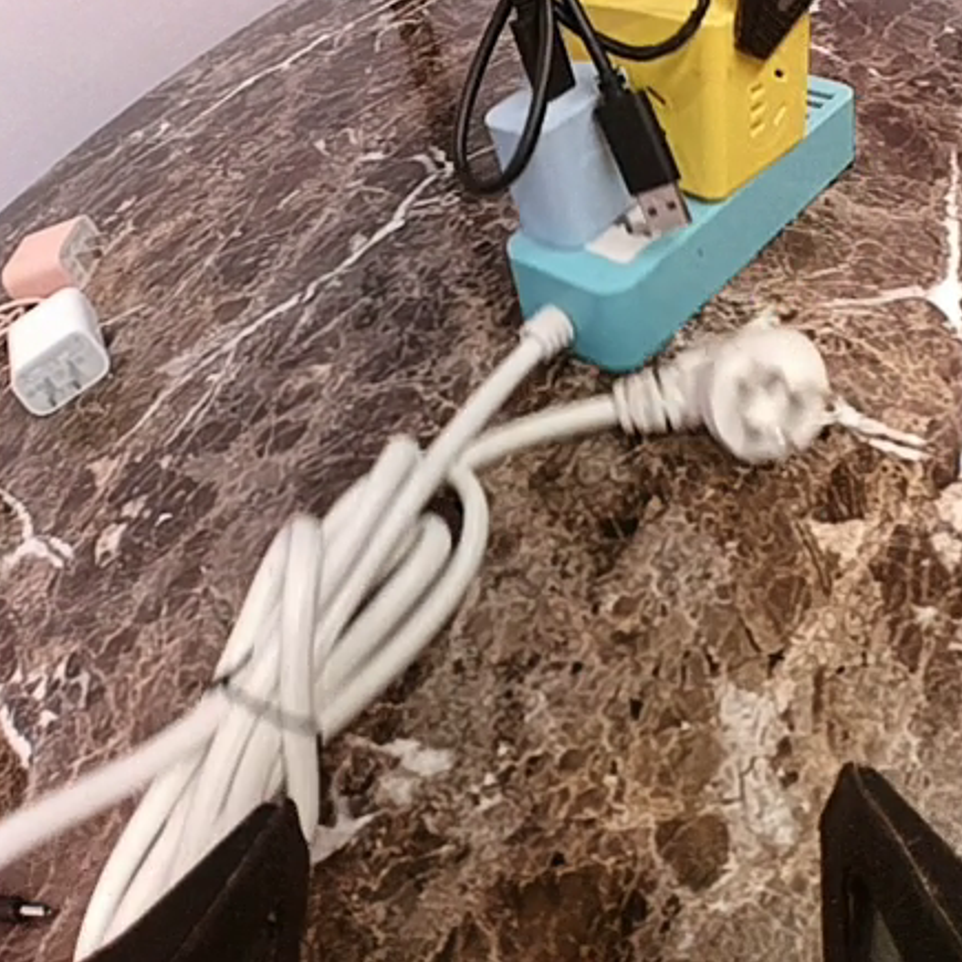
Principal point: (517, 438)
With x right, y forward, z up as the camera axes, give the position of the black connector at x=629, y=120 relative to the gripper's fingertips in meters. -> [0.028, 0.102, 0.141]
